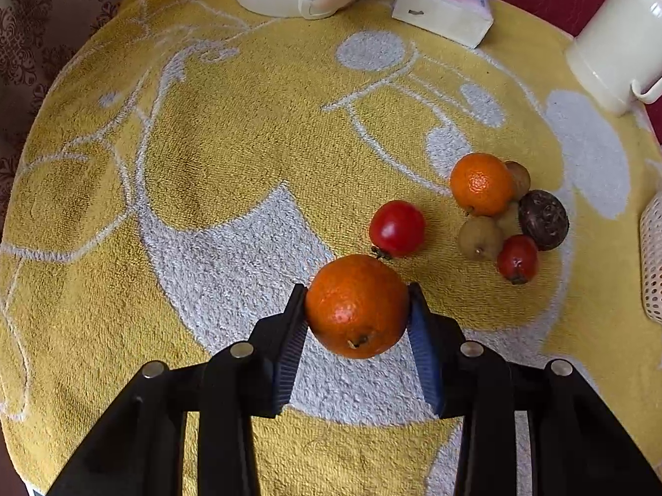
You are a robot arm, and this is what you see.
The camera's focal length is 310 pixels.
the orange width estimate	0.036 m
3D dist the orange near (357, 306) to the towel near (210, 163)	0.129 m
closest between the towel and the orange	the orange
